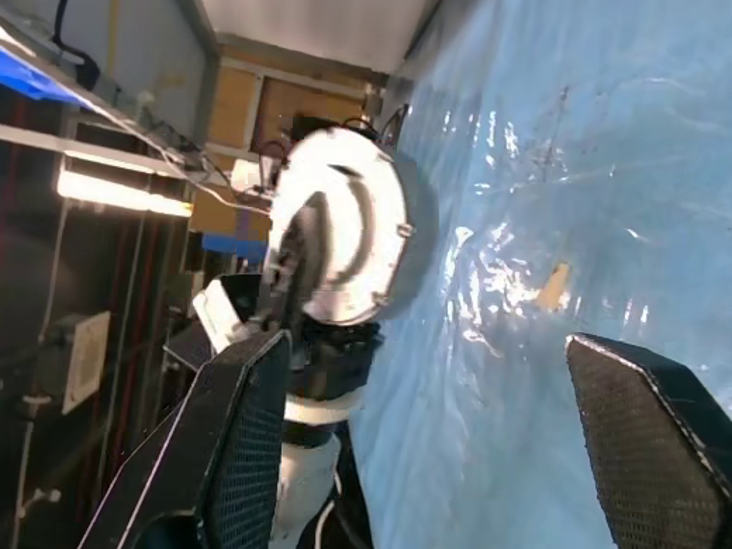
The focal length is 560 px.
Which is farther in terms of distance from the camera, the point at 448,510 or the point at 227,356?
the point at 448,510

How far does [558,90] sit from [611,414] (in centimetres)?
28.7

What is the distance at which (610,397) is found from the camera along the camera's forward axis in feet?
0.287

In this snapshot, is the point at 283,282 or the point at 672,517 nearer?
the point at 672,517

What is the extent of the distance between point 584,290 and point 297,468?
7.00 inches

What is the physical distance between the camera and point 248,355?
85 mm

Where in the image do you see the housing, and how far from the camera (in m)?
[345,241], 0.253 m

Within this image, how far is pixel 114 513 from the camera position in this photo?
6.1 centimetres

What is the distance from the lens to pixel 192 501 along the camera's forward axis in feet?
0.194

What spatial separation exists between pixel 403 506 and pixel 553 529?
0.230 meters

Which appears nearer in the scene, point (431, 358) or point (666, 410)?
point (666, 410)

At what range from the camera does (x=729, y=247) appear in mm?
172

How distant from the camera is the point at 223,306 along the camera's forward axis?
1.051ft

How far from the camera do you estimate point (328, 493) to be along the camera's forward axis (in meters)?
0.336

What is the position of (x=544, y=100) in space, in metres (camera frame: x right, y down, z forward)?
(0.111, -0.108, 0.351)

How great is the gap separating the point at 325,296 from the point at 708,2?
0.197 metres

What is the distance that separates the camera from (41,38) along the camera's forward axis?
0.484 meters

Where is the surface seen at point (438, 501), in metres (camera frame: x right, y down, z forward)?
(0.049, 0.152, 0.363)
